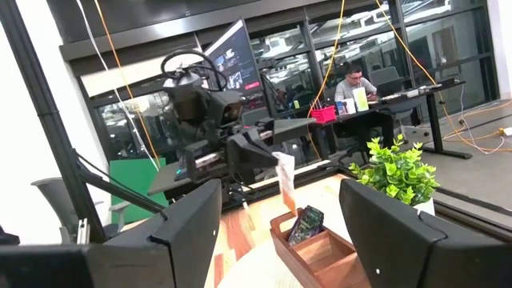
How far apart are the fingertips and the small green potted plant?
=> The separation between the fingertips and the small green potted plant measures 12.2 inches.
